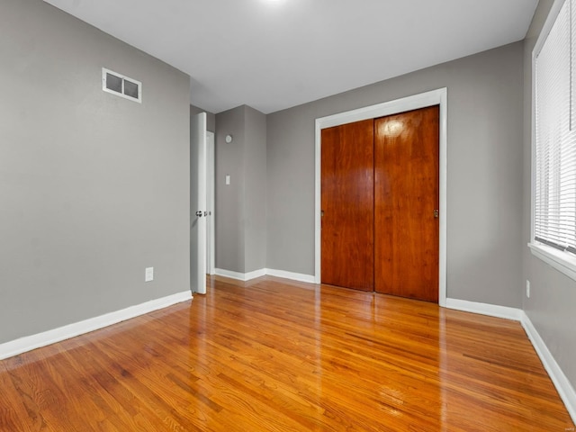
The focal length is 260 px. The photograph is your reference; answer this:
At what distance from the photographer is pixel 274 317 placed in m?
2.47

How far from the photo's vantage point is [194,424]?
3.96ft

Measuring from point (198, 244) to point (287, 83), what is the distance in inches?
85.9

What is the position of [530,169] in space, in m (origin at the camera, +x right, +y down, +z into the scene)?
(1.94, -0.37, 2.12)

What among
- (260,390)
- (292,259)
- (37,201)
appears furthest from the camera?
(292,259)

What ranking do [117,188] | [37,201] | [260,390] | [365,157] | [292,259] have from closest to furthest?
[260,390] < [37,201] < [117,188] < [365,157] < [292,259]

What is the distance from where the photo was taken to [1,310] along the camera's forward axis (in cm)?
174

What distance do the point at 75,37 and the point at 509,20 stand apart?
3.43 meters

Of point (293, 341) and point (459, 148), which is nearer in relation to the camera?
point (293, 341)

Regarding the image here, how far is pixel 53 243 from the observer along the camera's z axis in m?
1.96

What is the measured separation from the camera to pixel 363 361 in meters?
1.73

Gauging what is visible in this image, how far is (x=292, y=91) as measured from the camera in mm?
3352

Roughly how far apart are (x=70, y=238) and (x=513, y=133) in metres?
3.83

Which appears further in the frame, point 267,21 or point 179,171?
point 179,171

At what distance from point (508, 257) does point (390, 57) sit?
2.19m

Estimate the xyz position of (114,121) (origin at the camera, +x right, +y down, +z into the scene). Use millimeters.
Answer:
(-1521, -826, 2320)

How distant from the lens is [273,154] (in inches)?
160

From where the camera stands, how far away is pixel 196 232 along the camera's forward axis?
10.4 ft

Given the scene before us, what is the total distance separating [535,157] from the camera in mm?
2033

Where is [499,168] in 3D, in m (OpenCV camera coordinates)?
(1.94, -0.43, 2.42)

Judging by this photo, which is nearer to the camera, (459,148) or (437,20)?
(437,20)

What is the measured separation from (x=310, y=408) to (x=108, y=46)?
3080mm

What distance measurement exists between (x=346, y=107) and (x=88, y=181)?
2871 mm
